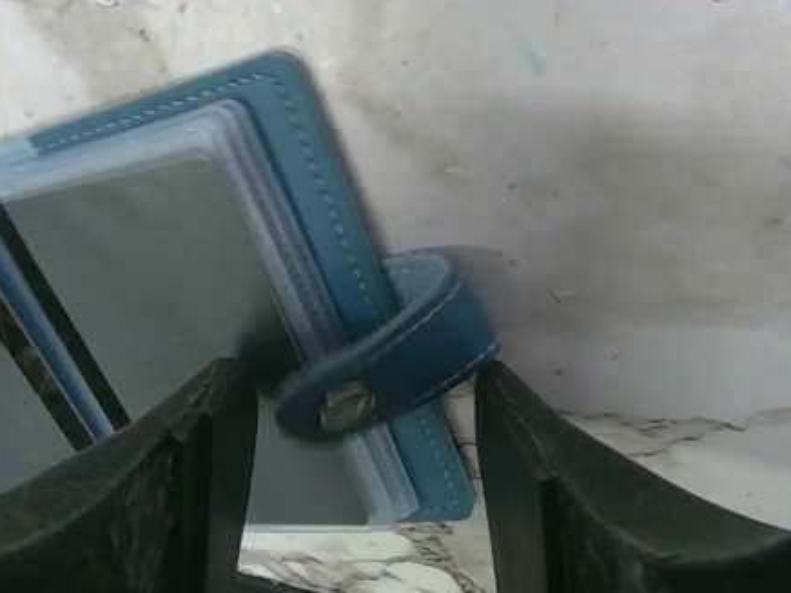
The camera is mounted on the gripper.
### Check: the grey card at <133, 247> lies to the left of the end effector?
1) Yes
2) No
1

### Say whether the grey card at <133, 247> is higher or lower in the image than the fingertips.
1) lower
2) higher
2

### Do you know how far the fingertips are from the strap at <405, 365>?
1.6 cm.

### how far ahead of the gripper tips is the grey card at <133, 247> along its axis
1.9 cm.

